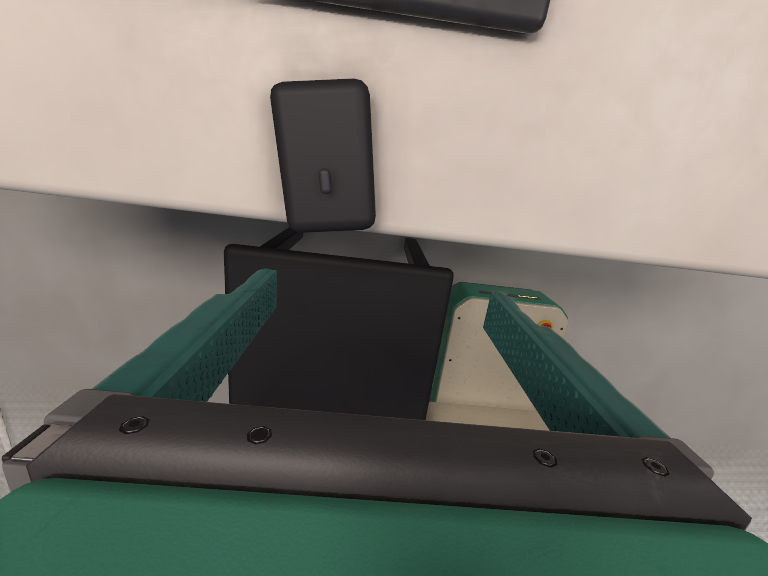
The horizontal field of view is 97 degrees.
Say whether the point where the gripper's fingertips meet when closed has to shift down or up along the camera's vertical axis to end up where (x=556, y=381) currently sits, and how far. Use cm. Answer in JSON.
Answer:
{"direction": "down", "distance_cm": 2.8}

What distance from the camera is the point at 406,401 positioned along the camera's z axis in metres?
0.81

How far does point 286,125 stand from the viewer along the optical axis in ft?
1.10

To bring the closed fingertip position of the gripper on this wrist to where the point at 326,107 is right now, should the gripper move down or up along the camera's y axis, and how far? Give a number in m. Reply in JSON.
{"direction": "up", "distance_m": 0.183}

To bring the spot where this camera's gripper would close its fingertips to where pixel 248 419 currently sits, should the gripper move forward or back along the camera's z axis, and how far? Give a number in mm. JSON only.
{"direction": "back", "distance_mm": 137}

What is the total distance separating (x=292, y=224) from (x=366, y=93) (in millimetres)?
152

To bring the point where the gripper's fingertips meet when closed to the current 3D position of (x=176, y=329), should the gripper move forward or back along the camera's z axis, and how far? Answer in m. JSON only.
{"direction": "back", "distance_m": 0.086}

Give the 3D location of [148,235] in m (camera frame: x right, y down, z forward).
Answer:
(-0.787, -0.176, 1.137)

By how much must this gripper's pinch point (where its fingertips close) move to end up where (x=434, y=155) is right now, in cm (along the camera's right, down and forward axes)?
(5.6, -15.3, 16.7)

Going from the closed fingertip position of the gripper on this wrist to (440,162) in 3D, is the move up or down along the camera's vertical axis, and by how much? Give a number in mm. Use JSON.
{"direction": "up", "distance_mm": 147}

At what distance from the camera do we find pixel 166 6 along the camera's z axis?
1.074 feet

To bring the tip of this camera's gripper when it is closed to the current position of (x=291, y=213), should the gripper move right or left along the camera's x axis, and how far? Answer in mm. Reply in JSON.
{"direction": "left", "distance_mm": 99}

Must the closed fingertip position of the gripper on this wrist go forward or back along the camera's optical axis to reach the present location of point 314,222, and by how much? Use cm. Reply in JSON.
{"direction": "forward", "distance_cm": 16.0}

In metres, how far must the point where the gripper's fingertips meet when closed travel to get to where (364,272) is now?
0.49

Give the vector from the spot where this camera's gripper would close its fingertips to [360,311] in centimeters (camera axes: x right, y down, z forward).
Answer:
(-5.0, 4.3, 52.1)

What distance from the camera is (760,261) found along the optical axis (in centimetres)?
42.1

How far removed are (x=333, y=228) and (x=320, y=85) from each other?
13.8 centimetres

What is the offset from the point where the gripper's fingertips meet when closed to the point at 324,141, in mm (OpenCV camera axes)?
(-59, -154, 133)

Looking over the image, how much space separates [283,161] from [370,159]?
3.51 inches

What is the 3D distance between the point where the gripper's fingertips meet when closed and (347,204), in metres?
0.19
